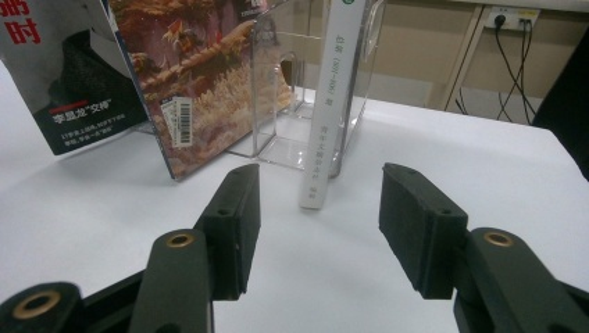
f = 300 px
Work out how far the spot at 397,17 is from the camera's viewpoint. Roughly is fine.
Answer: roughly 1.35 m
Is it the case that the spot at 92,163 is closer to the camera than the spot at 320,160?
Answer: no
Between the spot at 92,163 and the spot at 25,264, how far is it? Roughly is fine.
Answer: roughly 0.11 m
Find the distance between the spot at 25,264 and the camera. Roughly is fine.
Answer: roughly 0.19 m
